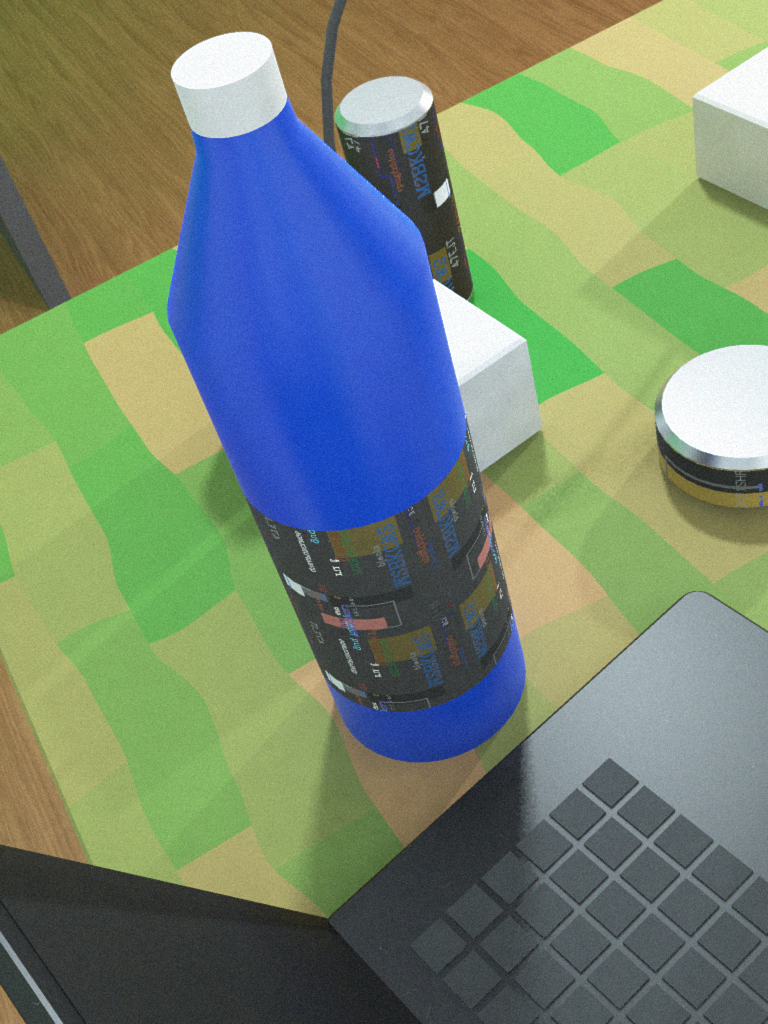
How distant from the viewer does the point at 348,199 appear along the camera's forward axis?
1.311ft

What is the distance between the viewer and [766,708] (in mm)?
537

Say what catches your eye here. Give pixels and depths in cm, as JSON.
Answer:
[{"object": "can", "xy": [407, 166], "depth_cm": 68.8}]

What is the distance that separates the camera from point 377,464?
0.439 metres

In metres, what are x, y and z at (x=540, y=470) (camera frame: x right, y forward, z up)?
(0.080, 0.671, 0.021)

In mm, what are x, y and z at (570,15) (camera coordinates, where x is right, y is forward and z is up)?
(373, 2622, 992)

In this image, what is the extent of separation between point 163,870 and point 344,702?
106mm

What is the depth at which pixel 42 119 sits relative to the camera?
2820mm

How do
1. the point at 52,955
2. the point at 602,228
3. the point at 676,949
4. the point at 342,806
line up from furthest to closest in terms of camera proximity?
the point at 602,228, the point at 342,806, the point at 676,949, the point at 52,955

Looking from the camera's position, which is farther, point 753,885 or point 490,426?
point 490,426

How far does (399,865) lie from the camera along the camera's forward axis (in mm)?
526

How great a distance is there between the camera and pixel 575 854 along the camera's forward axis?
51.2 cm

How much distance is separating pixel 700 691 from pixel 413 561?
0.153 meters

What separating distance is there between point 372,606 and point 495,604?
2.52 inches

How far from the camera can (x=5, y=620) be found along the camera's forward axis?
0.683 meters

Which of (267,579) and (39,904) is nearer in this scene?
(39,904)

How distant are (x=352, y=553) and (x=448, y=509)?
0.038 metres

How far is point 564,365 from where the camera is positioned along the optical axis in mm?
719
